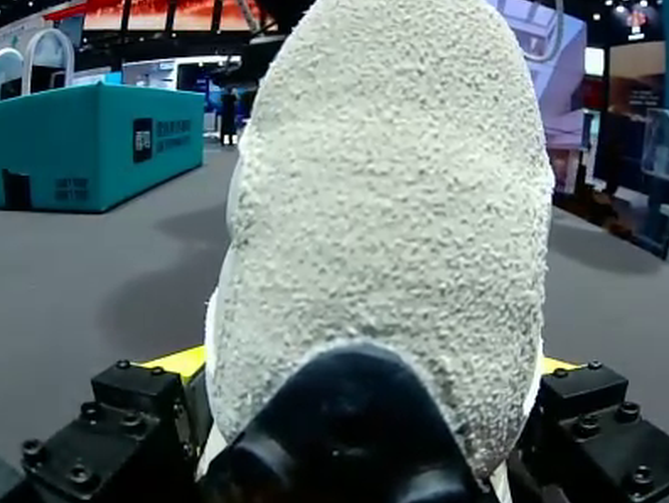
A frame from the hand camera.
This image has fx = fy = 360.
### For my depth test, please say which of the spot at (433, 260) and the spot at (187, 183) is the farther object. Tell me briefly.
The spot at (187, 183) is the farther one.

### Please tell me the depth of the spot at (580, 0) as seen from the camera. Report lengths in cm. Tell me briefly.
Somewhere near 344.2 cm.

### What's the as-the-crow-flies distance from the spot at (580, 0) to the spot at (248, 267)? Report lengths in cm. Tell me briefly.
About 627.8 cm, straight-line.

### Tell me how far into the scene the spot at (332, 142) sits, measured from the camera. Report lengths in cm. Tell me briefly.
6.4 cm from the camera.

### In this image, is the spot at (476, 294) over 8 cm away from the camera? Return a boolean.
false

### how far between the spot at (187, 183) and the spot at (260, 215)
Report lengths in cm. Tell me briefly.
49.1 cm

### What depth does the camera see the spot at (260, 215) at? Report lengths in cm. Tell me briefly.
Close to 6.7 cm.

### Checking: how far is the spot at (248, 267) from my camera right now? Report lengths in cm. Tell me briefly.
Maybe 6.7 cm.

